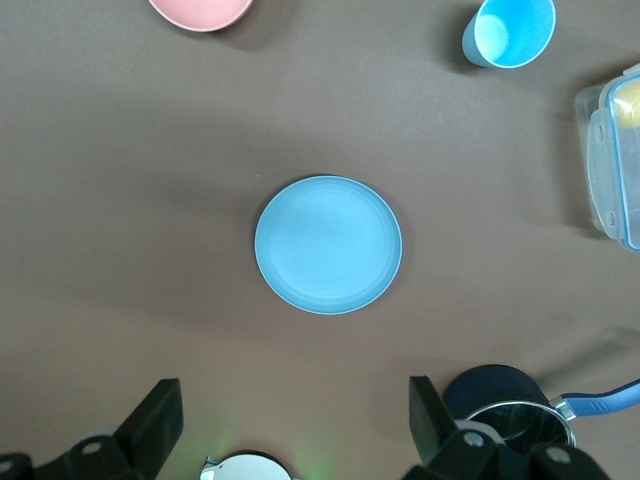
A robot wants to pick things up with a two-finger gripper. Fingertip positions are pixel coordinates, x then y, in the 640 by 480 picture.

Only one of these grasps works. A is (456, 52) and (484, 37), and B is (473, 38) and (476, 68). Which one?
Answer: A

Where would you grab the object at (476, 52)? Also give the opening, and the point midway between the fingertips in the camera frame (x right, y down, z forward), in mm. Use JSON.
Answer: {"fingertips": [[461, 61], [488, 46]], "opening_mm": 30, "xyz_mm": [165, -204, 416]}

